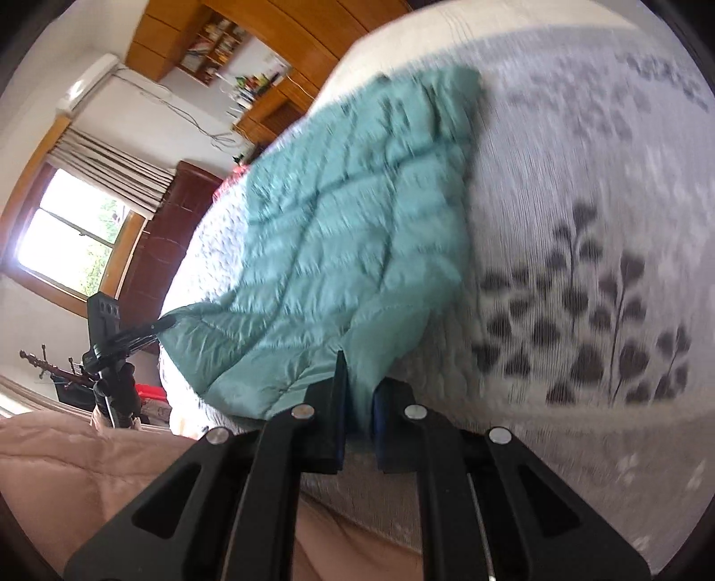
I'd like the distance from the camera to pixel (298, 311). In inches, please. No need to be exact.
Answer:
13 inches
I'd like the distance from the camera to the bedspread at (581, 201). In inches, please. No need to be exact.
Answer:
7 inches
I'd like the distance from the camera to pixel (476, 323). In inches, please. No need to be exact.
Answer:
8 inches
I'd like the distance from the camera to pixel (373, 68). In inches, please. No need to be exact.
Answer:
24 inches
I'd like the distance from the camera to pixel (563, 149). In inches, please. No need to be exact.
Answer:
8 inches
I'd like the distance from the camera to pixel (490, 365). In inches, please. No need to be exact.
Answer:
7 inches
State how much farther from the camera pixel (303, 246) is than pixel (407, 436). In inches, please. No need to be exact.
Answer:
12 inches
